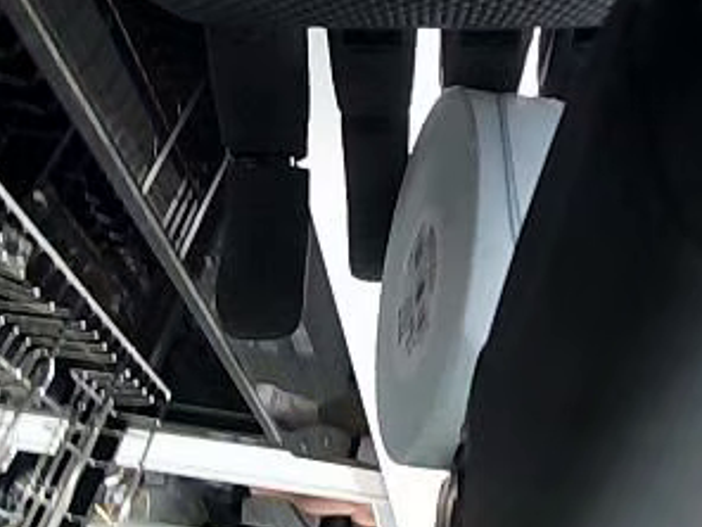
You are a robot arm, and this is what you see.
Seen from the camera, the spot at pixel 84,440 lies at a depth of 67cm.
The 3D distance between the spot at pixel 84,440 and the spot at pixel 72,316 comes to 15cm.
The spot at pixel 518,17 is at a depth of 9cm.
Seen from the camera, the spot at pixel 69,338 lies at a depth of 61cm.
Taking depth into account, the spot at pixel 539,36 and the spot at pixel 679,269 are 9cm apart.
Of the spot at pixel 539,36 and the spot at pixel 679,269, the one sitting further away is the spot at pixel 539,36.
